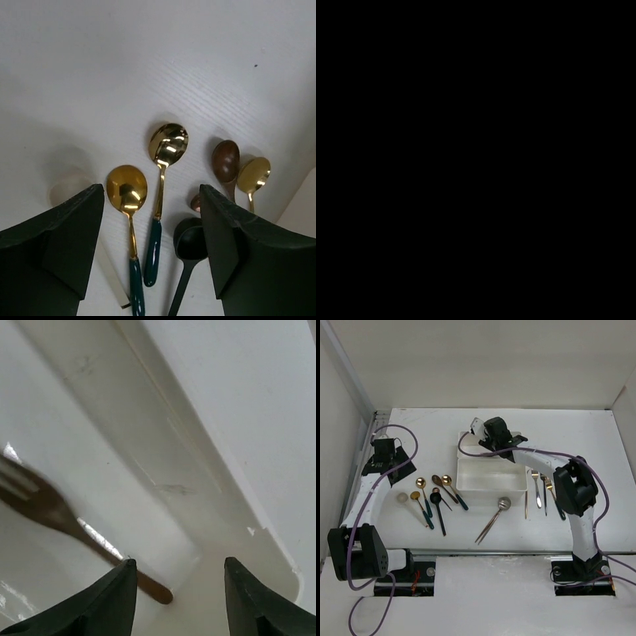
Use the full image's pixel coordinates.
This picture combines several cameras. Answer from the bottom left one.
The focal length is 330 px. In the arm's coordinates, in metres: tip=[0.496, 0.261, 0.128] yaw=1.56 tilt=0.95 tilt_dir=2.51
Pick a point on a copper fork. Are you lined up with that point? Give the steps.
Copper fork: pixel (48, 508)
Spot straight below the gripper: (101, 538)
Error right in the picture ≈ -0.032 m
Error up in the picture ≈ 0.022 m
Picture right, in the arm's axes = (cos(yaw), sin(yaw)) = (cos(1.56), sin(1.56)) = (0.011, 1.000)
Picture up, in the arm's axes = (-sin(yaw), cos(yaw)) = (-1.000, 0.011)
Move = error right × picture right + error up × picture up = -0.032 × (0.011, 1.000) + 0.022 × (-1.000, 0.011) = (-0.022, -0.032) m
Goal = tip + move = (0.496, 0.261) + (-0.022, -0.032) = (0.474, 0.229) m
Distance to move = √((-0.022)² + (-0.032)²) = 0.039 m
Lined up (within 0.02 m)? 0.039 ≥ 0.02, so no
